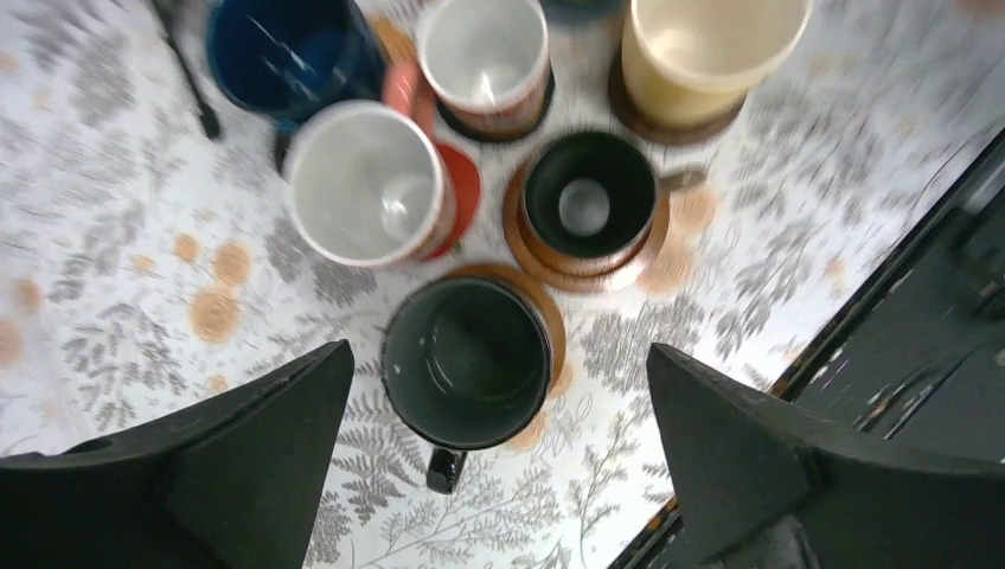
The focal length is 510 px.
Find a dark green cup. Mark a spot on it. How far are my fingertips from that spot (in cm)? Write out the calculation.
Where the fingertips would meet: pixel (497, 354), depth ~ 14.9 cm
Dark green cup: pixel (468, 362), depth ~ 33.9 cm
Ahead = object depth - fingertip depth = 33.9 - 14.9 = 19.0 cm
Right of the fingertips ~ -2.2 cm
Down from the fingertips ~ 2.9 cm
Distance = sqrt(ahead**2 + right**2 + down**2) = sqrt(19.0**2 + (-2.2)**2 + 2.9**2) = 19.3 cm
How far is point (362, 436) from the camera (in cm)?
36.8
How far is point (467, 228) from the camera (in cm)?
35.4
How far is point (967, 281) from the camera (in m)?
0.32
